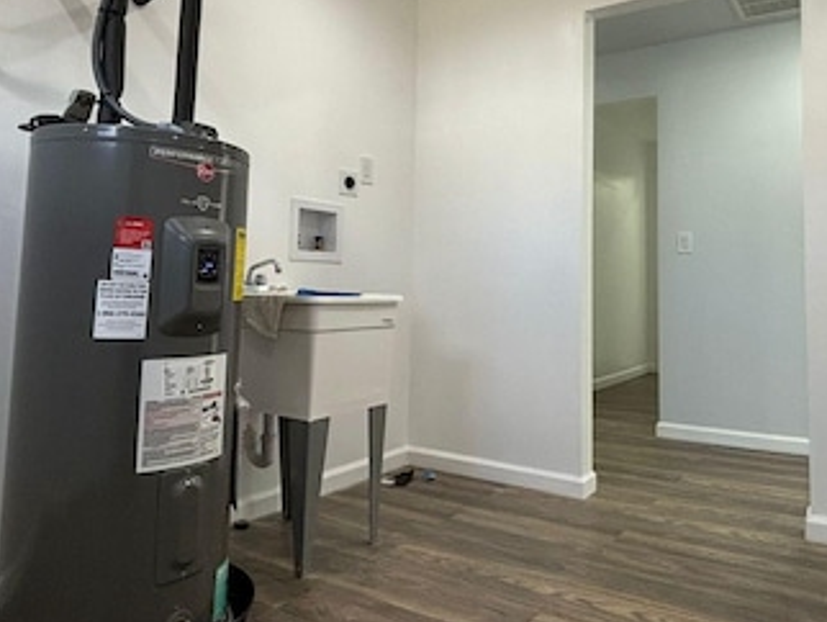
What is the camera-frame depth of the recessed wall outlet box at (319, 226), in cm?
277.7
